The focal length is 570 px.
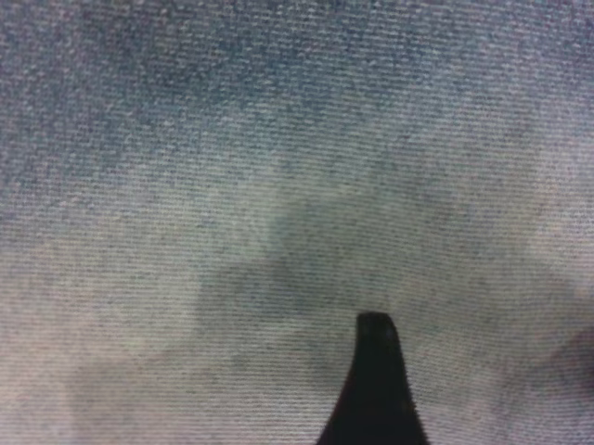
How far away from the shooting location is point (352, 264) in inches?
5.06

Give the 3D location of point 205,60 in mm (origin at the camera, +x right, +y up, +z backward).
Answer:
(-19, 33, -112)

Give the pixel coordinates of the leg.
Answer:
[278, 185]

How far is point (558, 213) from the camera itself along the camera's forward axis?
5.13 inches

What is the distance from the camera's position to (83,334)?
0.400 feet

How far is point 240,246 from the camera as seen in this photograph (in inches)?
4.78

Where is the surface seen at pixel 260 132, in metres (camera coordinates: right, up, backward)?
(-0.009, 0.020, -0.116)

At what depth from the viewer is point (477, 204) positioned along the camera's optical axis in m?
0.128

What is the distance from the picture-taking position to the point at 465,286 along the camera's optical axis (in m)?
0.132

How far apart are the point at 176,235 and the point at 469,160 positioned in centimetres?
6.5

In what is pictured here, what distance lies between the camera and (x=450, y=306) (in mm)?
133

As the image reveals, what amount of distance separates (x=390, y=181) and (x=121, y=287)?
0.203 ft

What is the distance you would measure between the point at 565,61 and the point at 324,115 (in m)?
0.052

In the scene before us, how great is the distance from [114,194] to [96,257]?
1.4 centimetres

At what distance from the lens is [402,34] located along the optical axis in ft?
0.375
